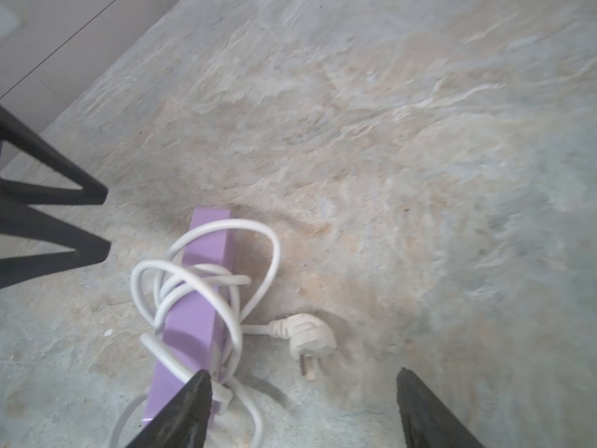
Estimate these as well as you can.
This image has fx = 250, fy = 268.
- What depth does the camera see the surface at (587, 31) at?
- It's roughly 29.0 cm from the lens.
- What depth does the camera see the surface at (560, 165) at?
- It's roughly 22.6 cm from the lens.
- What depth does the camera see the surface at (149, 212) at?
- It's roughly 32.7 cm from the lens.
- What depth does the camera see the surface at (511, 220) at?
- It's roughly 21.4 cm from the lens.
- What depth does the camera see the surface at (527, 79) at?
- It's roughly 27.9 cm from the lens.
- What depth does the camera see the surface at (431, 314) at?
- It's roughly 19.6 cm from the lens.
